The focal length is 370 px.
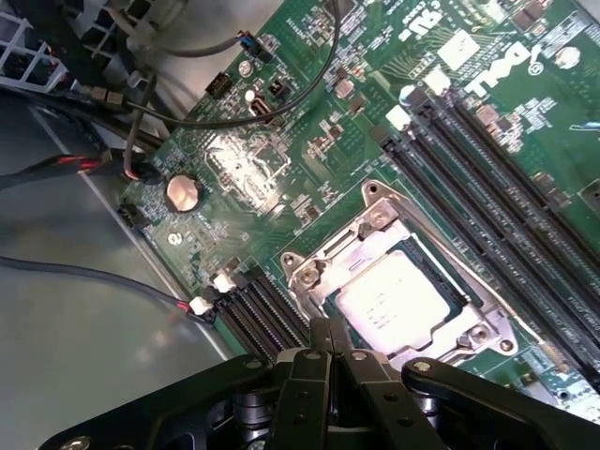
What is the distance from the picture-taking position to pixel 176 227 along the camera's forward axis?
213 mm

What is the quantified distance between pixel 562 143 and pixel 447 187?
4.8 centimetres

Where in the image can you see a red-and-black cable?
(112,281)

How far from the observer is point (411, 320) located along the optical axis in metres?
0.172

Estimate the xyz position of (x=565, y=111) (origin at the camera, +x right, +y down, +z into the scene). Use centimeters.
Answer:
(10.9, -4.8, 14.9)

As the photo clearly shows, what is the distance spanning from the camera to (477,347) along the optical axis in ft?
0.547

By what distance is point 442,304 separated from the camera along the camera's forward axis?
0.548 feet

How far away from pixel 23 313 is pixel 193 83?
144 mm

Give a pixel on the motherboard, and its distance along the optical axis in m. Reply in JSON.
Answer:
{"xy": [280, 178], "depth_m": 0.190}

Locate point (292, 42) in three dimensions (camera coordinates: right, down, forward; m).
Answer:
(-0.003, -0.091, 0.178)

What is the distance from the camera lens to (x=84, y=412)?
0.441ft

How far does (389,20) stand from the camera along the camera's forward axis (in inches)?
6.47

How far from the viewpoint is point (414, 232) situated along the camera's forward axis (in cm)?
17.0

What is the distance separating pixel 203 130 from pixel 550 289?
18.3cm

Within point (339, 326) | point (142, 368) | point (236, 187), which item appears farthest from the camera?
point (236, 187)

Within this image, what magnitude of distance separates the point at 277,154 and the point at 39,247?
118 mm

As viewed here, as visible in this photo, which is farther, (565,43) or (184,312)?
(184,312)

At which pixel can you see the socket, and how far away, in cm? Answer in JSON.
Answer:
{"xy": [398, 281], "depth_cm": 17.1}

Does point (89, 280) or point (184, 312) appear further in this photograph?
point (184, 312)

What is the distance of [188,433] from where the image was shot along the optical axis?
3.31 inches
